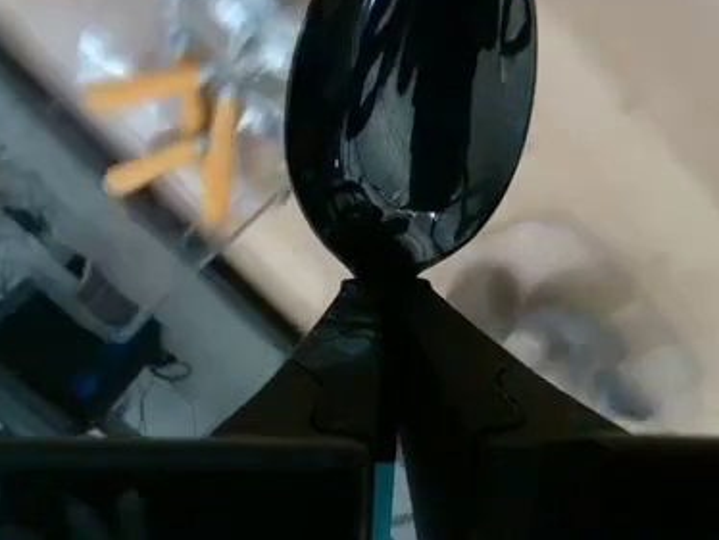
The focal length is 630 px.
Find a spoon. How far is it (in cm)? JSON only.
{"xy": [414, 56], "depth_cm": 9.0}
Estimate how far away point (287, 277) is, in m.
0.453
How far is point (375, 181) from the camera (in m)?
0.095
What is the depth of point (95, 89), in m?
0.417
